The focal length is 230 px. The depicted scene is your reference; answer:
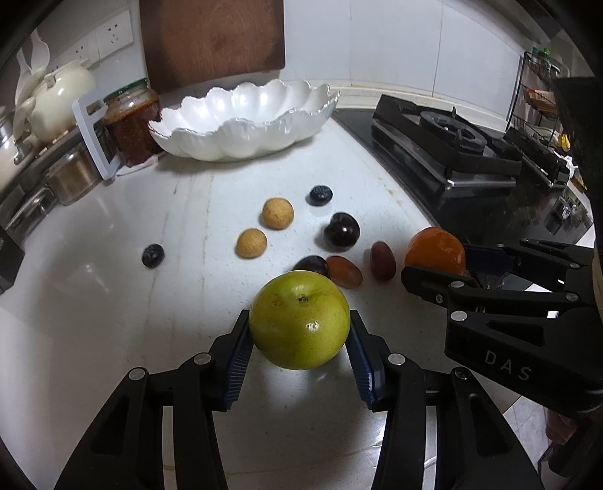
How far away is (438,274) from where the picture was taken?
109 mm

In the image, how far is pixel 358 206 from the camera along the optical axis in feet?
0.688

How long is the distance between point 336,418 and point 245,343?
70mm

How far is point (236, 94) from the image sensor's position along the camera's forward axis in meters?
0.361

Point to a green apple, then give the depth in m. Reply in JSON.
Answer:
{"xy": [299, 320], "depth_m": 0.087}

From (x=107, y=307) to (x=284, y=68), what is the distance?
49.5cm

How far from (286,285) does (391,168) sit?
22.2 cm

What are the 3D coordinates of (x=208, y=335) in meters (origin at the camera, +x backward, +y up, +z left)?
(-0.138, -0.052, 0.060)

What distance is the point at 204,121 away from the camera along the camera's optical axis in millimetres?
338

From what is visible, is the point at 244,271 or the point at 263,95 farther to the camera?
the point at 263,95

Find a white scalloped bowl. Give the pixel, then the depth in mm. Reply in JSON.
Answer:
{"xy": [244, 113], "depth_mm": 370}

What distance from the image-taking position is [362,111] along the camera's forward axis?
39.0cm

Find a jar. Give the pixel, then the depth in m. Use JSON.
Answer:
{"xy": [131, 121], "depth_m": 0.237}

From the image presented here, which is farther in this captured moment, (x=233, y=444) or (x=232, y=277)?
(x=232, y=277)

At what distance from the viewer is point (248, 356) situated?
9.7cm

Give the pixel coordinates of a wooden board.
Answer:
(210, 38)

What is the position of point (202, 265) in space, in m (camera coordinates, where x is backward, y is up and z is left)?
(-0.173, -0.007, 0.077)

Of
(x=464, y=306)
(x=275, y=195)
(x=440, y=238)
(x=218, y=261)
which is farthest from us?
(x=275, y=195)

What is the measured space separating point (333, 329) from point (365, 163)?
0.234 m

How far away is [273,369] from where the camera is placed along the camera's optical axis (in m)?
0.125

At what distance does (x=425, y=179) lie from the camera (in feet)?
0.773

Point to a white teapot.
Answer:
(56, 98)
